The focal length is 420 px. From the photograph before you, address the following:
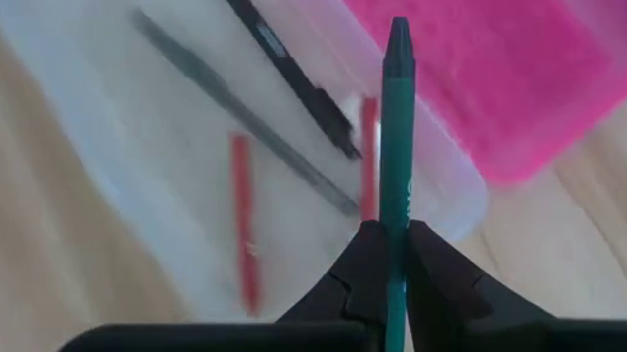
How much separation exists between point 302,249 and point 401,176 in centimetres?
12.1

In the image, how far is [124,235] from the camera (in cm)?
21.5

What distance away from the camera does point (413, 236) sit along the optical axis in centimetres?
9.3

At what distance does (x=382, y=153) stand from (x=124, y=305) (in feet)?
0.550

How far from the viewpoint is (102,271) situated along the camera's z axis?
21.2 cm

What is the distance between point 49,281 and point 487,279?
213mm

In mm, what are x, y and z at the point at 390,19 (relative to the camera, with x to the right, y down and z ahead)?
(43, -87, 228)

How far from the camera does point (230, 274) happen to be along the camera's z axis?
21.0 cm

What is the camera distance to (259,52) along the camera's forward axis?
22.5 centimetres

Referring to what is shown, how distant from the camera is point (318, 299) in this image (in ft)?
0.219

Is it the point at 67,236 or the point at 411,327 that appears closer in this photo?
the point at 411,327

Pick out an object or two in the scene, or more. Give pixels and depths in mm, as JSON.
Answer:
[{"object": "teal pen", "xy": [396, 126], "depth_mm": 97}]

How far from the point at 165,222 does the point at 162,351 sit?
0.188m

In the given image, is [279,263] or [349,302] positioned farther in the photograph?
[279,263]

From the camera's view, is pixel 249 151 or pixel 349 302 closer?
pixel 349 302

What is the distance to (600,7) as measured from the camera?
21.6 cm

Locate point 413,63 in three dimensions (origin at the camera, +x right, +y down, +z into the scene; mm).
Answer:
(23, -26, 95)

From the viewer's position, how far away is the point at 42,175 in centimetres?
21.9
